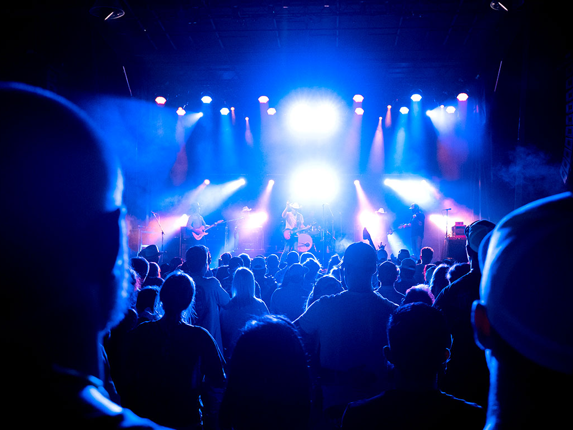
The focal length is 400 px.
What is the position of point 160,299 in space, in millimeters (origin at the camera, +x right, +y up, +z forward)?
(-925, -619, 2945)

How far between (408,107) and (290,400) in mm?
14568

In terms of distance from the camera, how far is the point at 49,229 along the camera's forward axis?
0.56m

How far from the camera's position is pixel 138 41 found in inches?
450

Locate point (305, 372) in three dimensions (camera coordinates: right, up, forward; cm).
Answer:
(9, -70, 179)

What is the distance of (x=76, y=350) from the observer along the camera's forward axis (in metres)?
0.57

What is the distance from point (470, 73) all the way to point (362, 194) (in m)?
7.69

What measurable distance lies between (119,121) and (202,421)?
10.8 meters

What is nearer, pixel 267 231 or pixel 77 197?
pixel 77 197

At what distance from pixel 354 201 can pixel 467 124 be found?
23.2 feet

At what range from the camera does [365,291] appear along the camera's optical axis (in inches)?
122

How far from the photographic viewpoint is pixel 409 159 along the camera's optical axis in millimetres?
16818

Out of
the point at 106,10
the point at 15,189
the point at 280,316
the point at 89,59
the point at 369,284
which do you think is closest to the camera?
the point at 15,189

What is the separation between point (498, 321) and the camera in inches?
30.6

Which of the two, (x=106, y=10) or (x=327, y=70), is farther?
(x=327, y=70)

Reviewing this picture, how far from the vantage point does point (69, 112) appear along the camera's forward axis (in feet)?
2.06

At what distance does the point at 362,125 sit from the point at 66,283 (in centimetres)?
1681

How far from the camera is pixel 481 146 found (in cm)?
1209

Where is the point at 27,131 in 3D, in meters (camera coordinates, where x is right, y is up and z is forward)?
(-0.37, 0.12, 0.57)

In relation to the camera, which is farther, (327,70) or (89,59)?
(327,70)

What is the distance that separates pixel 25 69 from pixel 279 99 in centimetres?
850

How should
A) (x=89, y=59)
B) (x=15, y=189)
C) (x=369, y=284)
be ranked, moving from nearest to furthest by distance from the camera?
(x=15, y=189)
(x=369, y=284)
(x=89, y=59)

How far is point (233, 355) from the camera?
1844 mm
